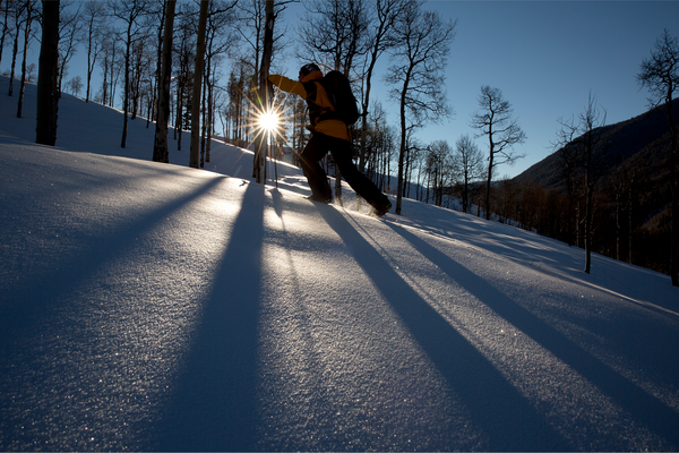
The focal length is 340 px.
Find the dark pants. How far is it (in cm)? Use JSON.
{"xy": [342, 163], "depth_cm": 345.0}
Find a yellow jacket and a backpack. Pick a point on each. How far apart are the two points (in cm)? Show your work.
Yellow jacket: pixel (314, 103), depth ~ 337.5 cm
Backpack: pixel (340, 99), depth ~ 333.4 cm
Offset across the image ~ 26.2 cm
Depth offset = 337.5 - 333.4 = 4.1 cm
Total distance = sqrt(offset across the image**2 + depth offset**2) = sqrt(26.2**2 + 4.1**2) = 26.5 cm
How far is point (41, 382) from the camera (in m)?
1.17
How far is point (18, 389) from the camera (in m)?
1.14
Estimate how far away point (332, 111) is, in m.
3.36
